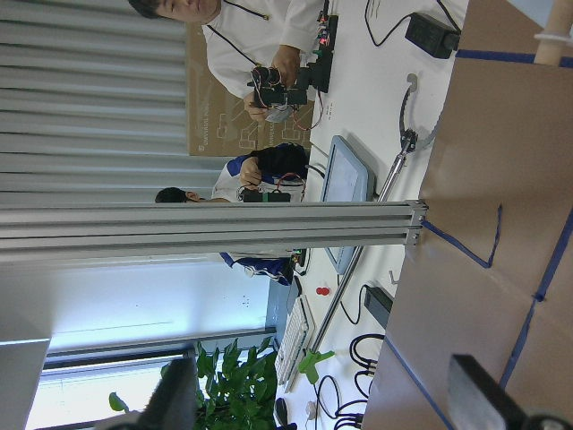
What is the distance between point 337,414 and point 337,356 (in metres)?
0.14

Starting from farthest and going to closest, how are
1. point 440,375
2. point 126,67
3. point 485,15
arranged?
1. point 126,67
2. point 440,375
3. point 485,15

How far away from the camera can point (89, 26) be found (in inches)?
113.16

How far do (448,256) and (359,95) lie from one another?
20.72 inches

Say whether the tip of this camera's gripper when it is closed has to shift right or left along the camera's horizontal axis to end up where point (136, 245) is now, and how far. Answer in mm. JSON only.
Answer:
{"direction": "left", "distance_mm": 197}

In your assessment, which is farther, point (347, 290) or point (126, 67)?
point (126, 67)

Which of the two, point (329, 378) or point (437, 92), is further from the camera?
point (329, 378)

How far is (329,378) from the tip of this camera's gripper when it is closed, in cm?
109.9

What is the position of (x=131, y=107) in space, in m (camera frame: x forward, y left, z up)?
(3.137, 1.184, 0.814)

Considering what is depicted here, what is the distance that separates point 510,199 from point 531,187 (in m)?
0.03

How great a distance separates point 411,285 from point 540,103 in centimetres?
33.3

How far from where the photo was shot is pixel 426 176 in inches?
24.58

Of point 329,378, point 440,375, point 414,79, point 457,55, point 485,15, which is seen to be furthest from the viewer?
point 329,378

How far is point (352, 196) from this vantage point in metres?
0.95

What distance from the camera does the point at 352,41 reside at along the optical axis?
3.313ft

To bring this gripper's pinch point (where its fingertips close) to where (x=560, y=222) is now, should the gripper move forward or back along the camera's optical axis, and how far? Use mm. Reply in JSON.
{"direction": "forward", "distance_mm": 263}

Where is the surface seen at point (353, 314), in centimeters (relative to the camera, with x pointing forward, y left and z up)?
(102.4, -15.9, -24.5)

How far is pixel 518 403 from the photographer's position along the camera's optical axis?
1.561 ft

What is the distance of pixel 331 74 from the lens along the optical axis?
1127mm

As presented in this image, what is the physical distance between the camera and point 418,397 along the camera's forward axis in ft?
2.16

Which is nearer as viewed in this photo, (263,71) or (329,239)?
(329,239)

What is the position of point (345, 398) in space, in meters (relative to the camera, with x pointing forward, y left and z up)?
(1.082, -0.148, -0.476)

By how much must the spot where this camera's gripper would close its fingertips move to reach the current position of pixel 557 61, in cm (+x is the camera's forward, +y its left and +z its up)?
(8.0, -14.5, 14.7)

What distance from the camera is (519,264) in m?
0.47

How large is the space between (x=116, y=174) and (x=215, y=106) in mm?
1063

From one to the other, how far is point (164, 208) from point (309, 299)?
87.0cm

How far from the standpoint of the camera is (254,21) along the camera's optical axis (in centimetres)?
135.4
